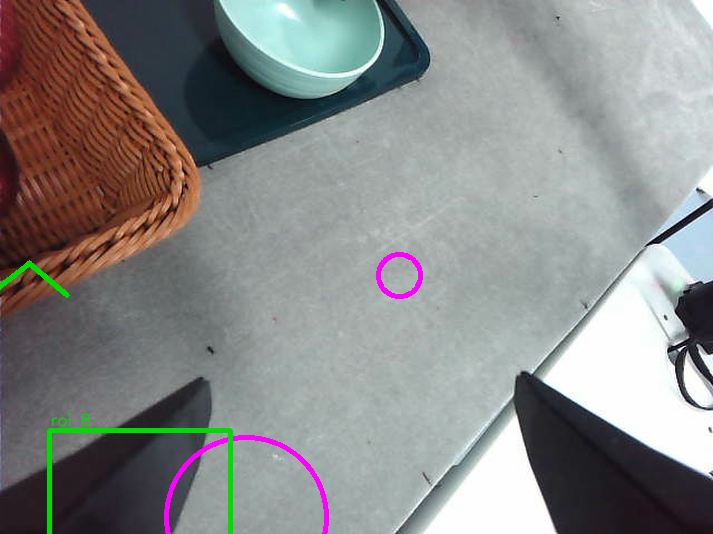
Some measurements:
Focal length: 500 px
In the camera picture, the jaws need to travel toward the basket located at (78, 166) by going up.
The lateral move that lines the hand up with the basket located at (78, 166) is 16.5 centimeters to the left.
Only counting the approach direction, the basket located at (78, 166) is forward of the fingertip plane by 18.8 centimeters.
